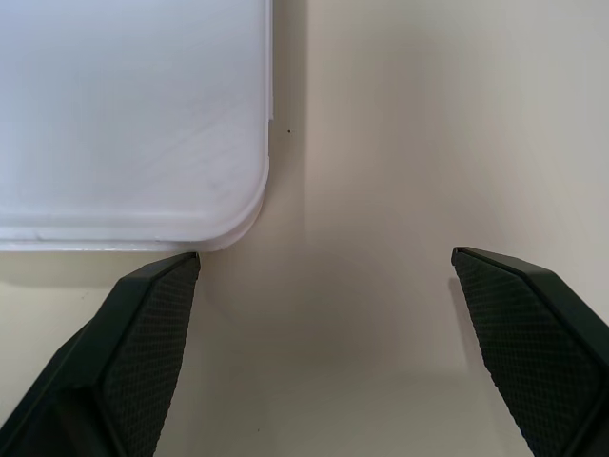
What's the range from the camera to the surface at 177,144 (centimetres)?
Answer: It's roughly 9.9 centimetres from the lens.
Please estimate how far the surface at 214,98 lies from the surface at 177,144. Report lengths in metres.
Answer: Roughly 0.017 metres in a straight line.
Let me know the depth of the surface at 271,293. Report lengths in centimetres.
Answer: The depth is 10.7 centimetres.
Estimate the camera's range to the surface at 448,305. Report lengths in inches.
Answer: Its depth is about 4.2 inches.
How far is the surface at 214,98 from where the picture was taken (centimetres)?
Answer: About 10.4 centimetres.
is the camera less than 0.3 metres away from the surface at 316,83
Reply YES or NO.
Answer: YES
